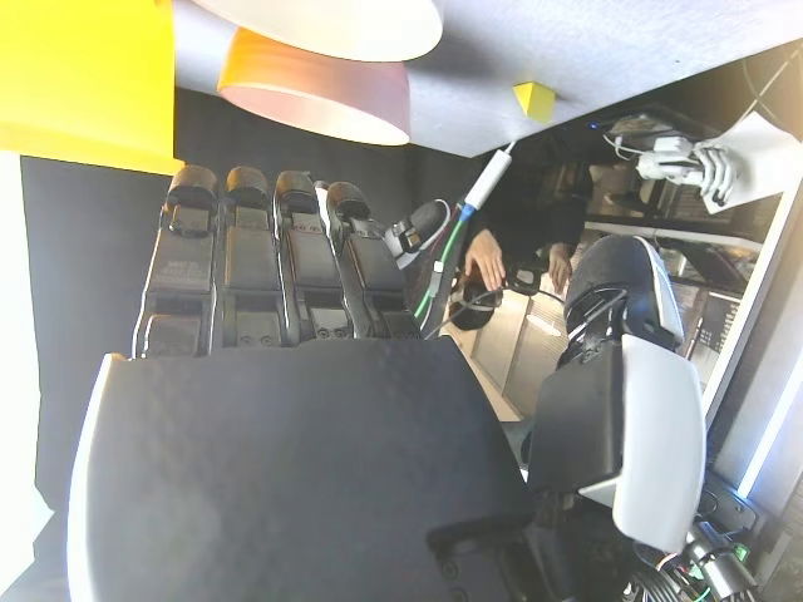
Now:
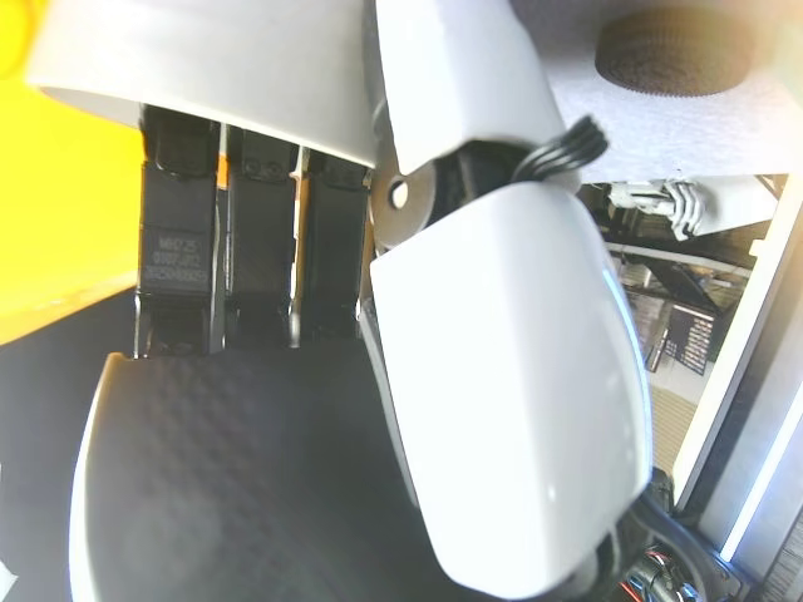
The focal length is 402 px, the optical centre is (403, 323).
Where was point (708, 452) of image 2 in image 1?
[725, 388]
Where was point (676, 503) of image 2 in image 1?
hidden
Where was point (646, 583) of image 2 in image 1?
hidden
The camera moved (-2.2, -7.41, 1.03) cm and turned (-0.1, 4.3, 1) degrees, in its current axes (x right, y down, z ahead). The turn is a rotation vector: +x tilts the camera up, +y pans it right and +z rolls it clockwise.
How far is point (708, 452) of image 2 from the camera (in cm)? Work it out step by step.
Same point in image 1: (725, 388)
Lens distortion: too large to triangulate
Depth by eye ≈ 39.8 cm
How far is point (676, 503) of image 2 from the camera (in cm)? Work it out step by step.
Same point in image 1: hidden, so can't triangulate
Depth by eye ≈ 42.9 cm
